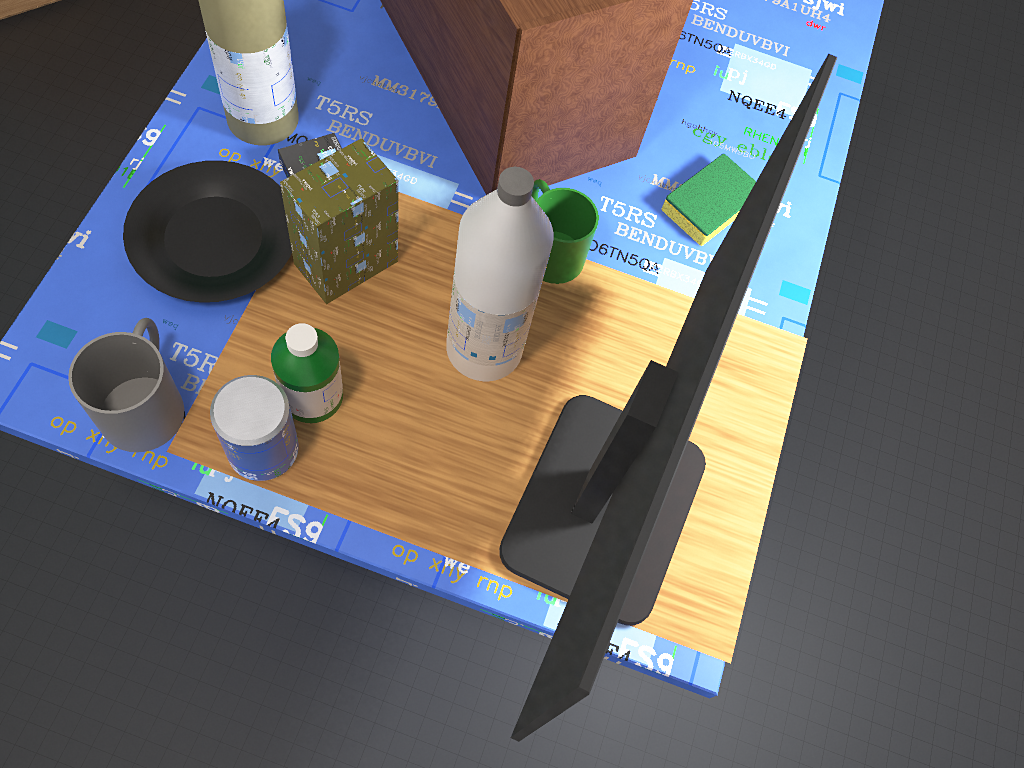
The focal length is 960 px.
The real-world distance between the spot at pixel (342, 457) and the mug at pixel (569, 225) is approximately 389mm.
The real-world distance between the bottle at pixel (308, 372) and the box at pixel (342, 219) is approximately 162mm.
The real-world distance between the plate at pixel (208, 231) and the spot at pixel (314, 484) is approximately 336mm.
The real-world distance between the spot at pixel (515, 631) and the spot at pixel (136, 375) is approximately 927mm.
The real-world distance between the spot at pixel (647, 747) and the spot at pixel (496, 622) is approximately 337mm.
